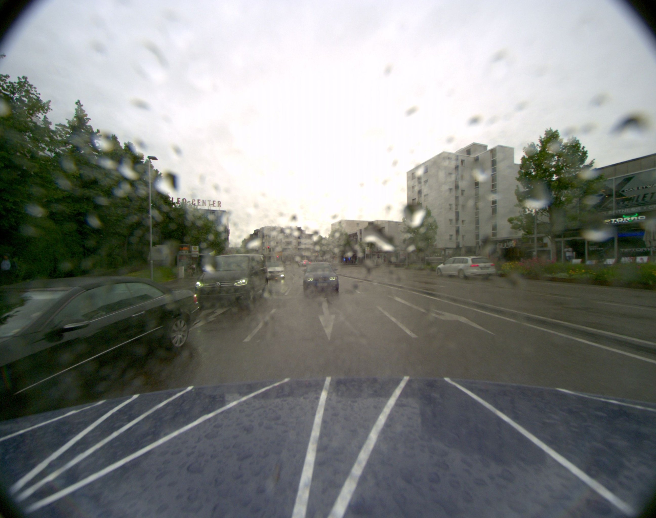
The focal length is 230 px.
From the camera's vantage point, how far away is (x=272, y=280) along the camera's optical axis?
19896 mm

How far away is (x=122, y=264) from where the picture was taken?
25.7 m

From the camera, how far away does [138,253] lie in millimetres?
30179

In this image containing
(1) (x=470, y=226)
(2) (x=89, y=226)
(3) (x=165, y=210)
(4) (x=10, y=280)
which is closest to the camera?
(4) (x=10, y=280)

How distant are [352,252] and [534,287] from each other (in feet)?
180

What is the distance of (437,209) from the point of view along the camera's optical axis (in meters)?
42.2

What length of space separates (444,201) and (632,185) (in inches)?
970

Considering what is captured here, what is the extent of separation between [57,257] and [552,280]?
97.0 ft

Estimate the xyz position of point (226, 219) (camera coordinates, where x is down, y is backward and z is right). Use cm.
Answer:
(-841, -4637, -2067)

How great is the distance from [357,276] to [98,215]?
21.9 meters

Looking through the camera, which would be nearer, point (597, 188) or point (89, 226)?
point (597, 188)

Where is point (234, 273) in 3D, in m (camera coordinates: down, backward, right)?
(0.45, -8.47, -3.46)

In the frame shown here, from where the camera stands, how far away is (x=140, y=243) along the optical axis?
30.5 meters

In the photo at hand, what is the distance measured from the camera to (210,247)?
105 ft

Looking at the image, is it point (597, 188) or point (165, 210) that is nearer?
point (597, 188)

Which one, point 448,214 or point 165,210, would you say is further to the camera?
point 448,214

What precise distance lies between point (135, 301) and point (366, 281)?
13.6 m

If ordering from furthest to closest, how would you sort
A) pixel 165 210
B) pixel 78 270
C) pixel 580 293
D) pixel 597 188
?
pixel 165 210 > pixel 78 270 > pixel 597 188 > pixel 580 293

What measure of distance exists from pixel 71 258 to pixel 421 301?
23584 millimetres

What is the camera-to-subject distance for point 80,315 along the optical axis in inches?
111

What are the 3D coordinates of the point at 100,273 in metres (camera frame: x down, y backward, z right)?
(1.03, -19.36, -19.19)

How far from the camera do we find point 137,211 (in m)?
25.0

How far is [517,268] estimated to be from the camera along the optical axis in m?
14.2
